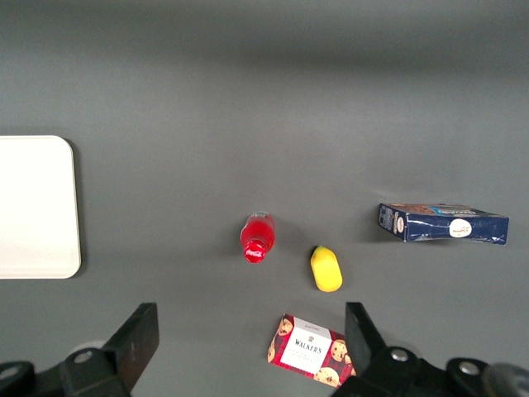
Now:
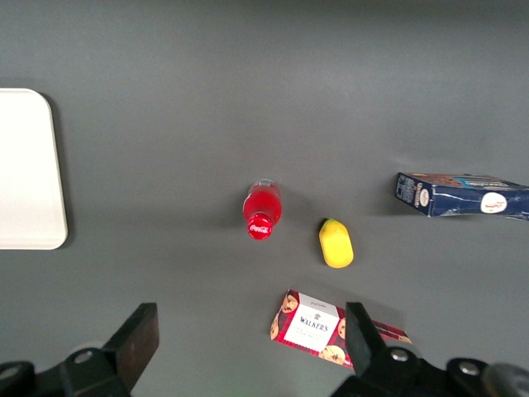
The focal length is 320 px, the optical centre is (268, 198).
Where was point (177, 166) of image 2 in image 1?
[182, 201]
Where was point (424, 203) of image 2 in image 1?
[400, 230]
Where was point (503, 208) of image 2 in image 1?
[469, 233]
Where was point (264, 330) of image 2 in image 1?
[262, 353]
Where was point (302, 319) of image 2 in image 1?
[296, 342]
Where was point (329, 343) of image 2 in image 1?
[323, 365]
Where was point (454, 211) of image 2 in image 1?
[426, 236]
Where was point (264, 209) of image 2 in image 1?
[258, 236]
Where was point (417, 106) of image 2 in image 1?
[393, 145]
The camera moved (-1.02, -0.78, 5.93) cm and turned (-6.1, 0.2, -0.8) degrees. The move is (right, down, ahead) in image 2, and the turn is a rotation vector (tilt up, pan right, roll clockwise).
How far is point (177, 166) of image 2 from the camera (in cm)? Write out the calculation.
Same point in image 1: (182, 201)
Lens distortion: small
Corrected for the turn = (182, 201) rotated by (6.1, -0.2, 0.8) degrees = (181, 166)
Parallax in x = 181 - 177 = 4 px, too small to triangulate
Estimated depth ≈ 52.2 cm
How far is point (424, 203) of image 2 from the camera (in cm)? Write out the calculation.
Same point in image 1: (400, 230)
Lens distortion: small
Corrected for the turn = (400, 230) rotated by (6.1, -0.2, 0.8) degrees = (398, 198)
Parallax in x = 398 - 424 = -26 px
Pixels from centre = 398 - 268 = 130 px
Depth = (focal length × move right - pixels from centre × move ahead) / parallax = (320 × (-1.02) - 130 × 5.93) / (-26) = (-326.4 - 770.9) / (-26) = -1097.3 / (-26) = 42.2 cm
